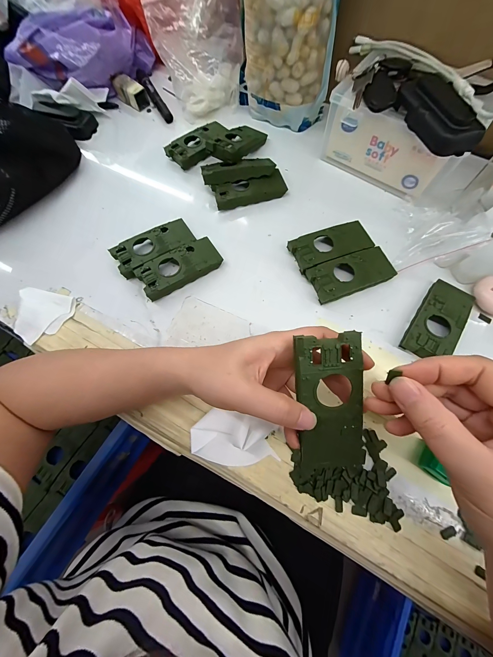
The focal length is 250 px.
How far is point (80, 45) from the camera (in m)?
0.367
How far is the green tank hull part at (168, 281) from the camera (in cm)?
32.5
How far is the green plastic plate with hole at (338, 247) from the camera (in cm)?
32.6
